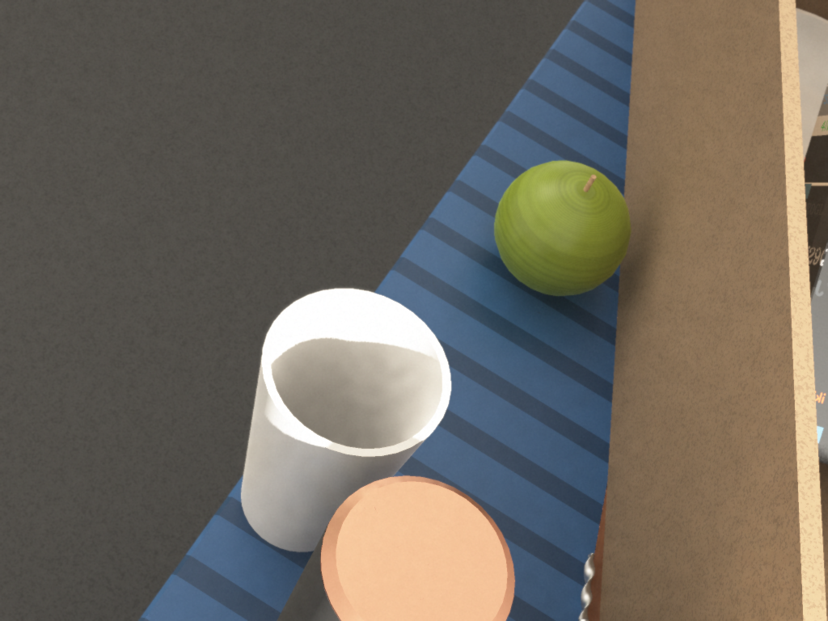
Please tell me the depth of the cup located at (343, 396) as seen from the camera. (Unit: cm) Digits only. 53.8
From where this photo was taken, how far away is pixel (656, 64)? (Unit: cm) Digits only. 72.2
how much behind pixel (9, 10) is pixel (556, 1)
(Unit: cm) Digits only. 33.4
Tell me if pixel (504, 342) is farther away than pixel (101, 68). no
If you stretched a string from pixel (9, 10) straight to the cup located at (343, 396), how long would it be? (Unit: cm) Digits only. 147.2
